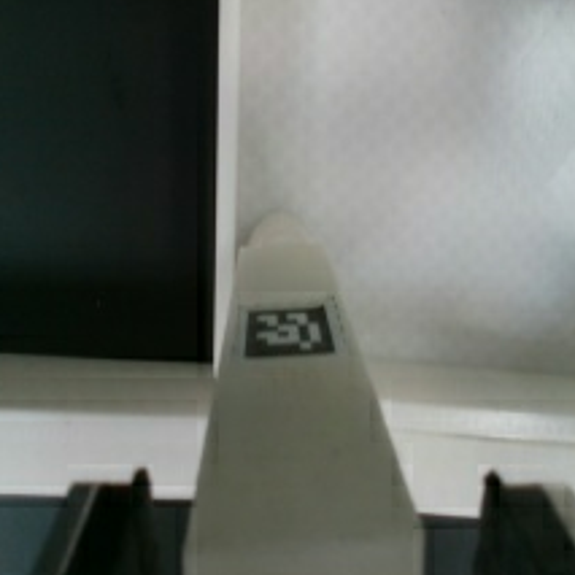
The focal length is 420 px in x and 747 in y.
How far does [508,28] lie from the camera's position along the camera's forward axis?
0.569 feet

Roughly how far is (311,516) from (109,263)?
0.462ft

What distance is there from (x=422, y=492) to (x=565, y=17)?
0.407ft

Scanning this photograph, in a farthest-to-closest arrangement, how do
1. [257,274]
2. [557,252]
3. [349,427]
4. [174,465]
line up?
[557,252]
[174,465]
[257,274]
[349,427]

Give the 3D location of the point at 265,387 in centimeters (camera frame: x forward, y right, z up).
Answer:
(9.2, -0.5, -1.2)

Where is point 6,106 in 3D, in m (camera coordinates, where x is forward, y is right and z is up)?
(0.169, -0.111, 0.040)

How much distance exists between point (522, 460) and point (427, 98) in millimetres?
92

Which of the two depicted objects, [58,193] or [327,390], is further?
[58,193]

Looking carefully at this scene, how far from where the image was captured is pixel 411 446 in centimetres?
17.3

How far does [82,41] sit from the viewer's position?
6.56 inches

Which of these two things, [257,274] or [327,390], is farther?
[257,274]

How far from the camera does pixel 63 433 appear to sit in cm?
16.3

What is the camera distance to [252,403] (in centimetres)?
8.8

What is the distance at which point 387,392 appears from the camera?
175 millimetres

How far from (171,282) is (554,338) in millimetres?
175

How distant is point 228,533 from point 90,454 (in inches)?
4.71

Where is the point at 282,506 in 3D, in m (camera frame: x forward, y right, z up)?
(0.070, -0.001, -0.020)

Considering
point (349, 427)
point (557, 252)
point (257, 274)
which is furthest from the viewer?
point (557, 252)

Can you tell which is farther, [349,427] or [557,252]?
[557,252]

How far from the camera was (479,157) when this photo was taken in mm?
182

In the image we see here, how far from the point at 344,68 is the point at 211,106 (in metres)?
0.05

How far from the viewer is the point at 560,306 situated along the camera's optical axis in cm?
19.5

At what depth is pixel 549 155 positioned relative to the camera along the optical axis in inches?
7.21
